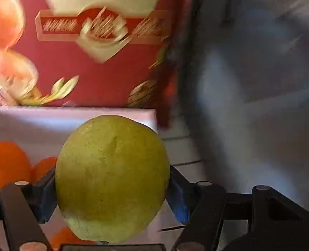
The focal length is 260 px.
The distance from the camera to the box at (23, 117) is 0.274 m.
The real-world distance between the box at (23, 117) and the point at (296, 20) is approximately 0.299 m.
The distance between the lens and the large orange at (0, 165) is 0.222 m.
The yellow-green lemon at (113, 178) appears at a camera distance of 0.104 m.
